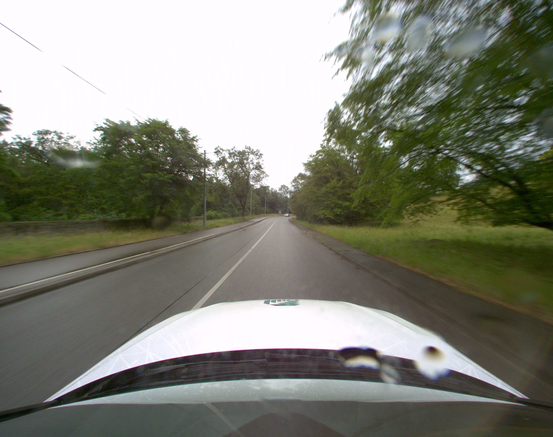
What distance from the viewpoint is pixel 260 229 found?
83.1ft

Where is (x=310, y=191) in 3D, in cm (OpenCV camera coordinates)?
(410, -321, 2543)

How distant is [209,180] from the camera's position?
22.1 meters

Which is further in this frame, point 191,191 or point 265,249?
point 191,191

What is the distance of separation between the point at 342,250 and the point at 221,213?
43225 mm

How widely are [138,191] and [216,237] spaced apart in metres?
6.66

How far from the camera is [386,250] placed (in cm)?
828

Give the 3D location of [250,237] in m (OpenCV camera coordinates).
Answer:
(-2.01, 1.43, 16.39)

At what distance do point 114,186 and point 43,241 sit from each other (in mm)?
9828

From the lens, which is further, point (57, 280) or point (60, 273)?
point (60, 273)

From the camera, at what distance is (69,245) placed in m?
8.78

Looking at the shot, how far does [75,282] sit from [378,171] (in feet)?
36.5

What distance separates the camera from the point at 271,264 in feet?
23.2

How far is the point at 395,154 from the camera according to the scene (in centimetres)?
646

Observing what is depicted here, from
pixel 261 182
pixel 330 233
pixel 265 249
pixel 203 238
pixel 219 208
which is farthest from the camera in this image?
pixel 219 208

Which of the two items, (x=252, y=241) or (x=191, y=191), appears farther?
(x=191, y=191)

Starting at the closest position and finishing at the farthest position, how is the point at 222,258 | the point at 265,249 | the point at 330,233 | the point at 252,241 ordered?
the point at 222,258 < the point at 265,249 < the point at 252,241 < the point at 330,233

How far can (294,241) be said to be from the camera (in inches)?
562

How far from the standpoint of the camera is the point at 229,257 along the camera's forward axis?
325 inches

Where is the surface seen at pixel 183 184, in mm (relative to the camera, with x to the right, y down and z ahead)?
(-8495, -3108, 19764)

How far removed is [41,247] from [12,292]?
481 centimetres

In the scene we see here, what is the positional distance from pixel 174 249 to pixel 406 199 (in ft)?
37.4

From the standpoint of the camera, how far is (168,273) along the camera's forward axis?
19.8 ft
